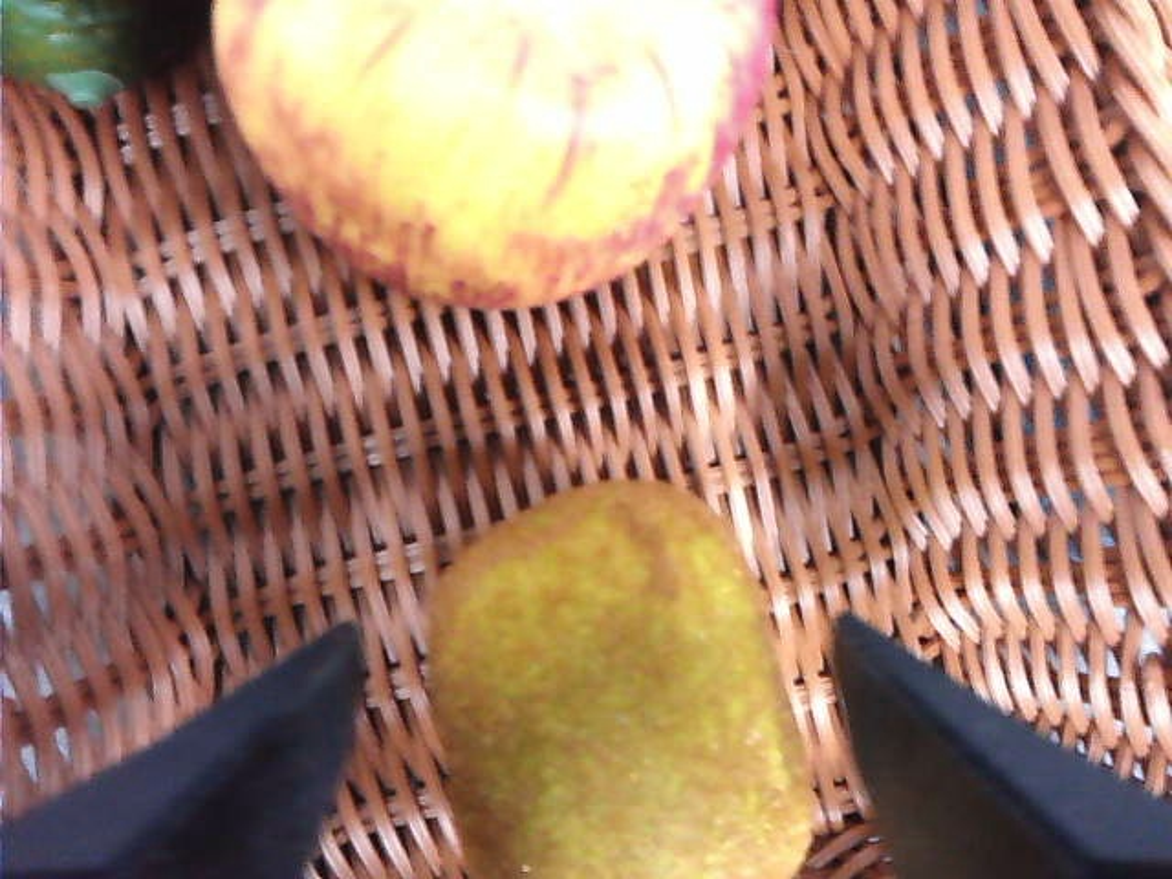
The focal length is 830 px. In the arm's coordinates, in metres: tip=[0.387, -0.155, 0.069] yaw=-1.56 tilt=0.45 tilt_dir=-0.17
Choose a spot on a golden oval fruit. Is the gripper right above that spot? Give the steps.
Golden oval fruit: pixel (616, 676)
Spot straight below the gripper: (606, 640)
Offset right in the image: about 0.000 m
Offset up in the image: about -0.002 m
Image right, in the arm's axes = (cos(yaw), sin(yaw)) = (cos(-1.56), sin(-1.56)) = (0.011, -1.000)
Image up, in the arm's axes = (-sin(yaw), cos(yaw)) = (1.000, 0.011)
Move = offset right * image right + offset up * image up = 0.000 * (0.011, -1.000) + (-0.002) * (1.000, 0.011) = (-0.002, 0.000) m
Goal = tip + move = (0.387, -0.155) + (-0.002, 0.000) = (0.385, -0.155) m
Distance to move = sqrt((-0.002)^2 + 0.000^2) = 0.002 m
Lined up (within 0.02 m)? 0.002 < 0.02, so yes
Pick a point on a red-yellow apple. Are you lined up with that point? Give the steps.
Red-yellow apple: pixel (497, 129)
Spot straight below the gripper: (606, 640)
Offset right in the image: about -0.014 m
Offset up in the image: about 0.060 m
Image right, in the arm's axes = (cos(yaw), sin(yaw)) = (cos(-1.56), sin(-1.56)) = (0.011, -1.000)
Image up, in the arm's axes = (-sin(yaw), cos(yaw)) = (1.000, 0.011)
Move = offset right * image right + offset up * image up = -0.014 * (0.011, -1.000) + 0.060 * (1.000, 0.011) = (0.060, 0.015) m
Goal = tip + move = (0.387, -0.155) + (0.060, 0.015) = (0.447, -0.140) m
Distance to move = sqrt(0.060^2 + 0.015^2) = 0.062 m
Lined up (within 0.02 m)? 0.062 >= 0.02, so no
